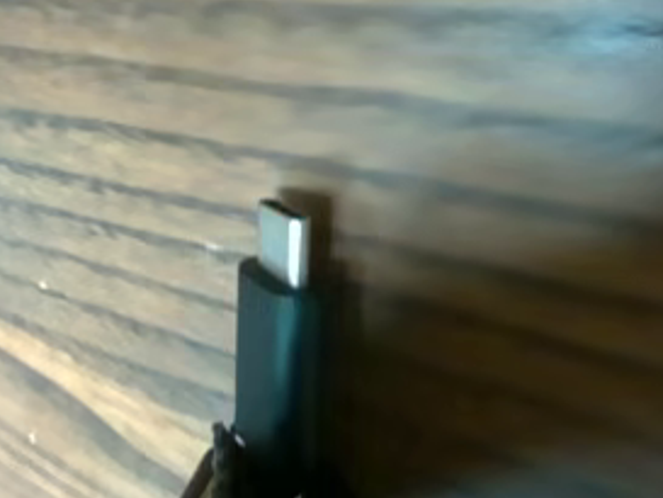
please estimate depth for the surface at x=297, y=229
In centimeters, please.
8.3
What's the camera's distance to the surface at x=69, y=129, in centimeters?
9.6
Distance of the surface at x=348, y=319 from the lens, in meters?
0.087
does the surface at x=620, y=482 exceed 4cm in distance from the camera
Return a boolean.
True
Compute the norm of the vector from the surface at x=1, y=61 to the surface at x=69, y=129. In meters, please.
0.013
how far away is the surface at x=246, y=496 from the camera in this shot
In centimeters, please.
8.0
